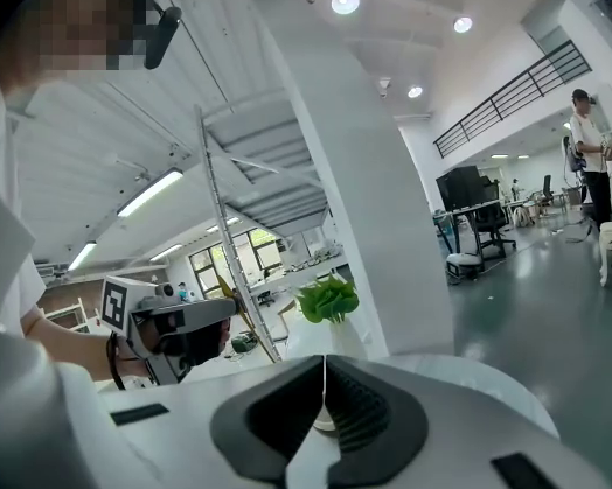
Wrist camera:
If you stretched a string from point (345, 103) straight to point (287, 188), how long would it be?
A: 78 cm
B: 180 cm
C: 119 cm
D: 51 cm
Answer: D
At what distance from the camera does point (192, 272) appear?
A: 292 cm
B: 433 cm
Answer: B
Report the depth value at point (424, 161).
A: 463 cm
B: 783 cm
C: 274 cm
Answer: A
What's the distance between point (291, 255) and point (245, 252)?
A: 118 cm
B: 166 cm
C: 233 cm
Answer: A
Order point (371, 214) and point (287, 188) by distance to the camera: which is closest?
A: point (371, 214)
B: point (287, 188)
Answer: A
